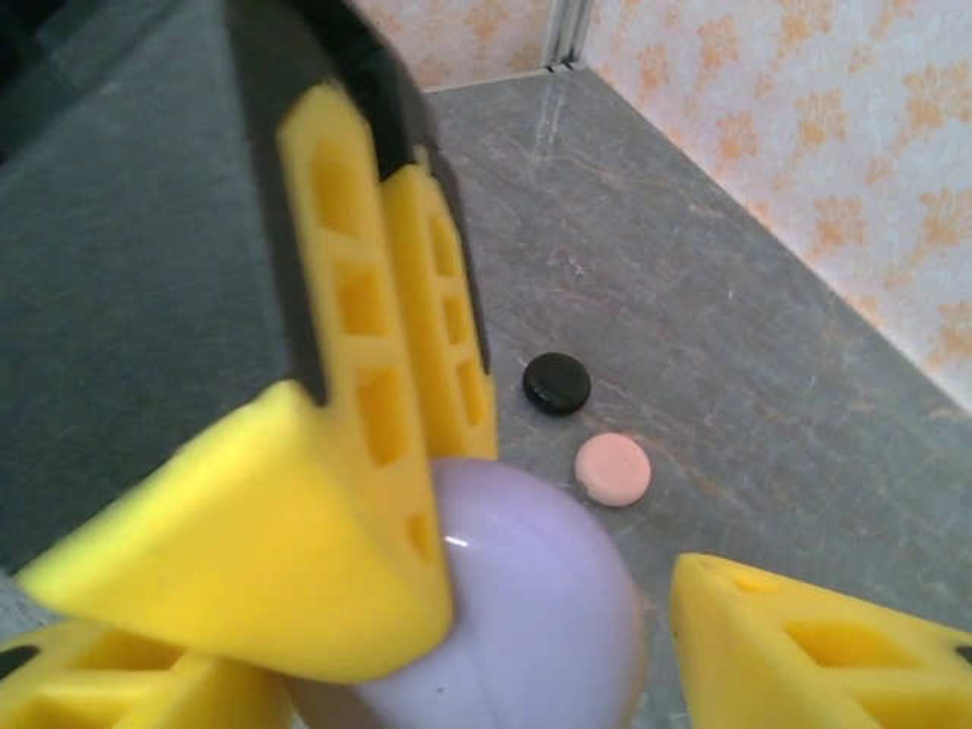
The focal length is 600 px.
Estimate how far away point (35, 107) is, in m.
0.052
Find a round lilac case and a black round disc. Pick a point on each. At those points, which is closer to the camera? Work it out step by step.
Round lilac case: at (541, 652), depth ≈ 7.2 cm
Black round disc: at (555, 378), depth ≈ 42.1 cm
Compare the depths: 7.2 < 42.1
Closer to the camera: round lilac case
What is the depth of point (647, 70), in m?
0.696
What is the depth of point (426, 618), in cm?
6.3
